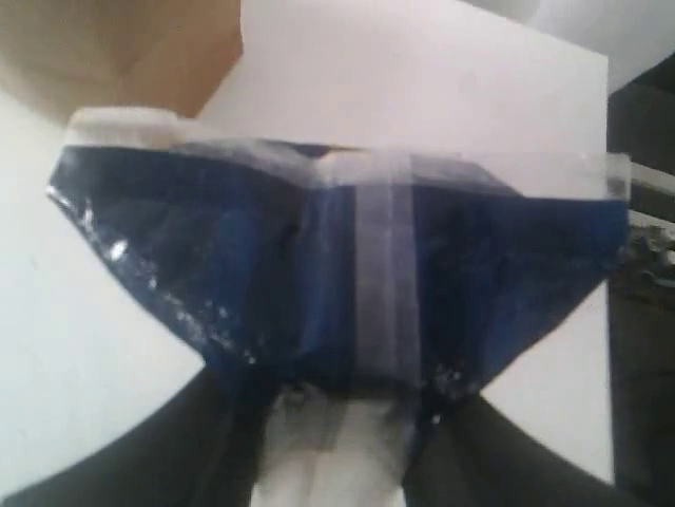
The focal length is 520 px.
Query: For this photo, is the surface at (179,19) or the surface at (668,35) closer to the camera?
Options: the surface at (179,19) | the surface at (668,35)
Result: the surface at (179,19)
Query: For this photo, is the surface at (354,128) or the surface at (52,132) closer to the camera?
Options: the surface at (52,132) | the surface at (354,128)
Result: the surface at (52,132)
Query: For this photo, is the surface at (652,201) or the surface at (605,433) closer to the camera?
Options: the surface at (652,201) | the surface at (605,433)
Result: the surface at (605,433)
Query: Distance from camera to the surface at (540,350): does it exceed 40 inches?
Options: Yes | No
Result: No
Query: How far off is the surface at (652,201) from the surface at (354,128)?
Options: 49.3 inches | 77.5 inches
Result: 49.3 inches
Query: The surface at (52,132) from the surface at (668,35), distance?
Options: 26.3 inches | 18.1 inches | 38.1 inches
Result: 26.3 inches
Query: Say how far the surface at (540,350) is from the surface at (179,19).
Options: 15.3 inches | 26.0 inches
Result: 15.3 inches
